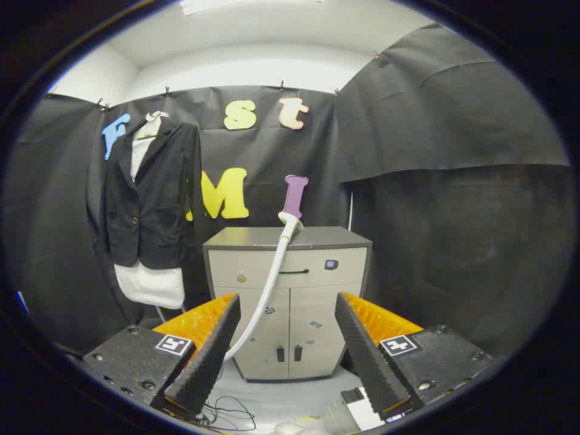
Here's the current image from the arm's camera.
Prompt: What depth would a depth sensor at the camera report for the spot at pixel (x=270, y=159)? Reply in plain English.
Response: Estimated at 41.3 inches.

Prompt: distance from camera to the white garment near (x=150, y=284)? Reply in plain English.
Response: It's 19.7 inches away.

Prompt: Is the spot at pixel (x=364, y=292) more in the foreground than the spot at pixel (x=185, y=115)? Answer yes or no.
Response: yes

Prompt: From where this photo was taken, how far away is the spot at pixel (x=236, y=281)? Reply in plain English.
Response: Approximately 21.1 inches.

